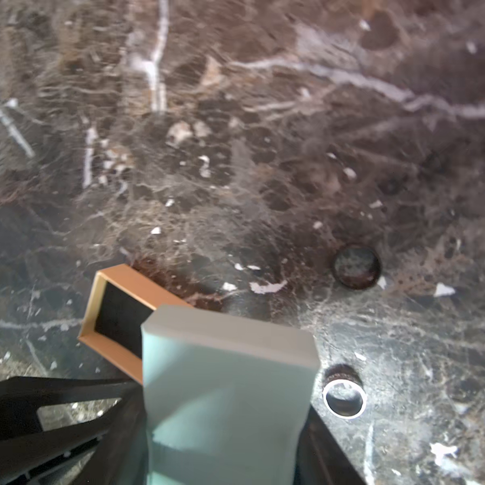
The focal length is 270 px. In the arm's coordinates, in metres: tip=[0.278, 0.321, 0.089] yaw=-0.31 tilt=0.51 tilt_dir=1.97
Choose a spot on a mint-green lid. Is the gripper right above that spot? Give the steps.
Mint-green lid: pixel (226, 356)
Spot straight below the gripper: (216, 405)
Error right in the picture ≈ 0.008 m
Error up in the picture ≈ 0.024 m
Picture right, in the arm's axes = (cos(yaw), sin(yaw)) = (cos(-0.31), sin(-0.31)) = (0.952, -0.305)
Picture up, in the arm's axes = (-sin(yaw), cos(yaw)) = (0.305, 0.952)
Move = error right · picture right + error up · picture up = 0.008 · (0.952, -0.305) + 0.024 · (0.305, 0.952) = (0.015, 0.020) m
Goal = tip + move = (0.278, 0.321) + (0.015, 0.020) = (0.293, 0.341) m
Length of the move = √(0.015² + 0.020²) = 0.025 m
Lined up (within 0.02 m)? 0.025 ≥ 0.02, so no
